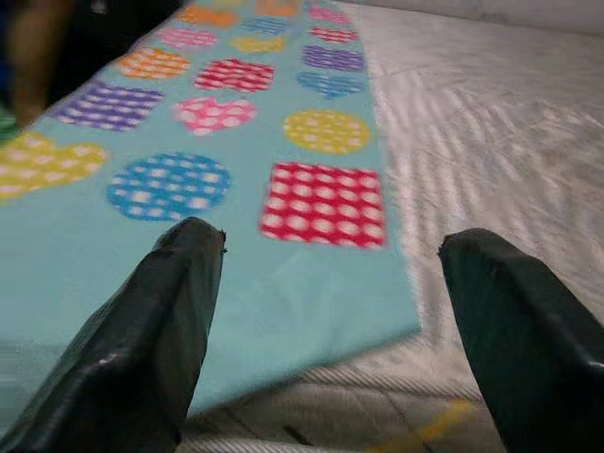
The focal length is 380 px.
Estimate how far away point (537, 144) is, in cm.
62.2
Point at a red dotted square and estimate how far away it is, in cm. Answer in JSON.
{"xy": [317, 203], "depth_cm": 45.0}
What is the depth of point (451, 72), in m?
0.849
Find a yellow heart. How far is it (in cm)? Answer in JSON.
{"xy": [34, 164], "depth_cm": 45.0}
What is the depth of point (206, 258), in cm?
8.7
